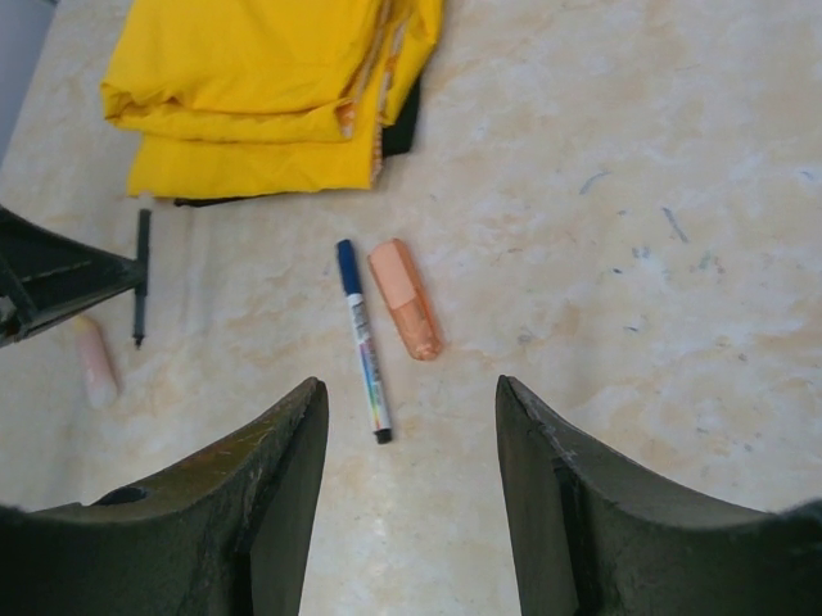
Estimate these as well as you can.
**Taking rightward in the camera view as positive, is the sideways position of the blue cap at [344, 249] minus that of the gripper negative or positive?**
Negative

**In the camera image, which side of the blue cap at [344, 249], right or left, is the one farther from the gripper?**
Left

